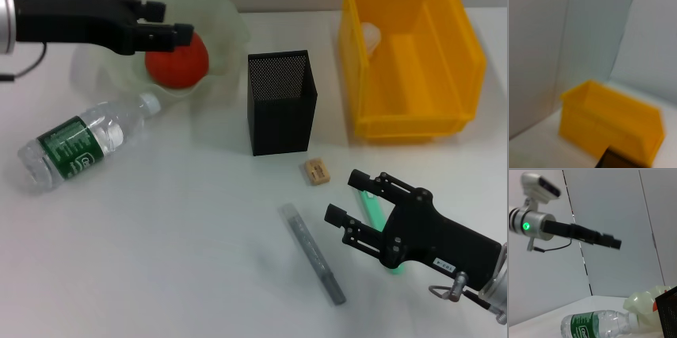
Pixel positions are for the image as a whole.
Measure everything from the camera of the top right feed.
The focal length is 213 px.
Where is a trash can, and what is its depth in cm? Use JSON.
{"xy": [610, 127], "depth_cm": 42.8}
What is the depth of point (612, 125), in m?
0.426
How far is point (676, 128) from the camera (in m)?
0.678
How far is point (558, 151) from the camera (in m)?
0.490
